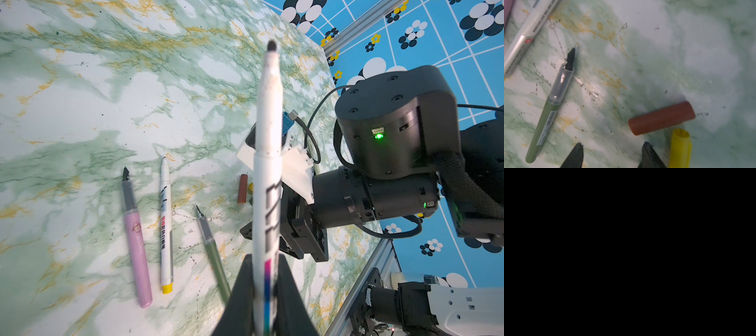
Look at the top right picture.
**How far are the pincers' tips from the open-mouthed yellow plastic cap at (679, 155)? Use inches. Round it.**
Around 2 in.

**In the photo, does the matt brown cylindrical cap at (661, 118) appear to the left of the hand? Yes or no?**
No.

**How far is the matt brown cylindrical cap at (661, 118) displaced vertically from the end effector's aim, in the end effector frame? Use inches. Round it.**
Up: 1 in.

